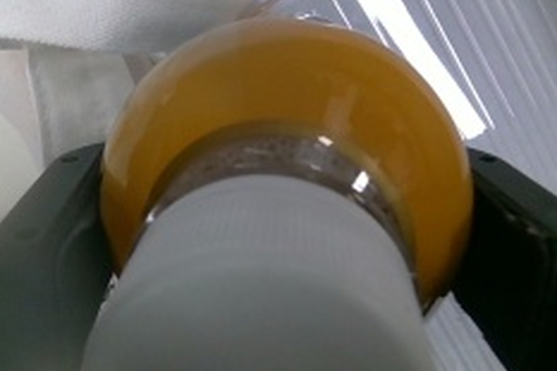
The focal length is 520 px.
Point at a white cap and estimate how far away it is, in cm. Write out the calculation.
Position in the image: (256, 336)
Endpoints: (108, 303), (417, 303)
Apparent size = 417 − 108 = 309 px
Real size ≈ 3.3 cm
Distance = focal length × real size / apparent size = 520 × 3.3 / 309 = 5.6 cm
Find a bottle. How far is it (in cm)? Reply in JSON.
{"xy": [285, 178], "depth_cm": 6.7}
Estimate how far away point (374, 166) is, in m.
0.075
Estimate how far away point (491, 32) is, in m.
0.225
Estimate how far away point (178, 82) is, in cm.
8.1
